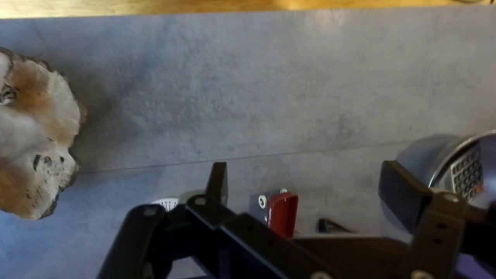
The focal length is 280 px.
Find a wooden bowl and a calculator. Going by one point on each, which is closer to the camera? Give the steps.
Wooden bowl: at (48, 112), depth ≈ 38.3 cm
Calculator: at (467, 172), depth ≈ 48.7 cm
Depths: 38.3 < 48.7
Closer to the camera: wooden bowl
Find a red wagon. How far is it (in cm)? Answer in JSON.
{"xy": [283, 215], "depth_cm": 45.1}
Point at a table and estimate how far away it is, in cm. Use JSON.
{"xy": [252, 97], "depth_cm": 44.3}
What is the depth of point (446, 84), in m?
0.47
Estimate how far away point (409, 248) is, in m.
0.08
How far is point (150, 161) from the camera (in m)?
0.45
